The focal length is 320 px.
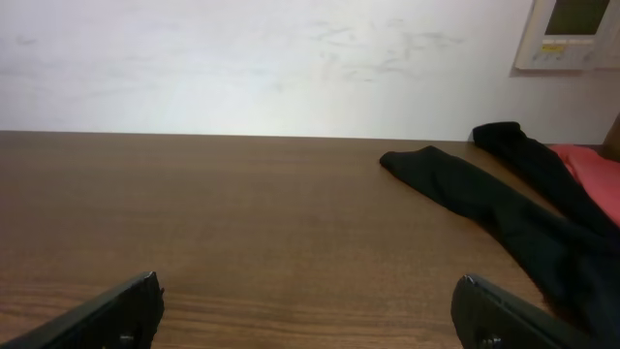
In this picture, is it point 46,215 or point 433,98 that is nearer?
point 46,215

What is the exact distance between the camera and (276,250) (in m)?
0.355

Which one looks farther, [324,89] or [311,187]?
[324,89]

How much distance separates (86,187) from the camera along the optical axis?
468 millimetres

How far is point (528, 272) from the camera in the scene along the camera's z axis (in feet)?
1.073

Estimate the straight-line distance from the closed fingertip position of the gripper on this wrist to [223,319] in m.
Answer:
0.220

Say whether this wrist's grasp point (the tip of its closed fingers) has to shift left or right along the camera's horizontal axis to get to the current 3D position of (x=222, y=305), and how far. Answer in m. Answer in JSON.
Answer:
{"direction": "left", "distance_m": 0.078}

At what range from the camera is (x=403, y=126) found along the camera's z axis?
0.622m

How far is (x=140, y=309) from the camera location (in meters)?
0.083

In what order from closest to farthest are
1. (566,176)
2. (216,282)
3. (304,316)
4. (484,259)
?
(304,316) < (216,282) < (484,259) < (566,176)

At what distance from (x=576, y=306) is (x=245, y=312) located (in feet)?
0.962

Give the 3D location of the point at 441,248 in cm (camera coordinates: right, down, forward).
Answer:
(15.3, 8.6, 35.8)

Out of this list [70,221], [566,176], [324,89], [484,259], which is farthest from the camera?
[324,89]

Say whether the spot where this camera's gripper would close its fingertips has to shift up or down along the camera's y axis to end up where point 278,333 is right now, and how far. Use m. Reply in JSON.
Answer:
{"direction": "down", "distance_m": 0.102}

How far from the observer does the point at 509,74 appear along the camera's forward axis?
0.565 m

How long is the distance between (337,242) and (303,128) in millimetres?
318

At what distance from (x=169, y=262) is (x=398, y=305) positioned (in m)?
0.240

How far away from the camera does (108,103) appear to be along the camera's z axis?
61.7cm

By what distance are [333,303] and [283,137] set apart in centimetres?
40.3

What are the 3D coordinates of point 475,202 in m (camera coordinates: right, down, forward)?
(0.224, 0.038, 0.416)

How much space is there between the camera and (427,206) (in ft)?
1.420

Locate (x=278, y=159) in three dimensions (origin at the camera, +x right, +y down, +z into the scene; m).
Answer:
(-0.050, -0.025, 0.552)

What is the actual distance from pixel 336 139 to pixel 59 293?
0.481m

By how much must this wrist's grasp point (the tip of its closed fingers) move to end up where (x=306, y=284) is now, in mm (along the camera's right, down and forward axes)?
(0, 76, 219)

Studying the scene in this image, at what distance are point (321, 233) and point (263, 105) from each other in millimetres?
323

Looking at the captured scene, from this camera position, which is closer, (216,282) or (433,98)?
(216,282)

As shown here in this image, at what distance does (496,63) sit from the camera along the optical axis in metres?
0.557
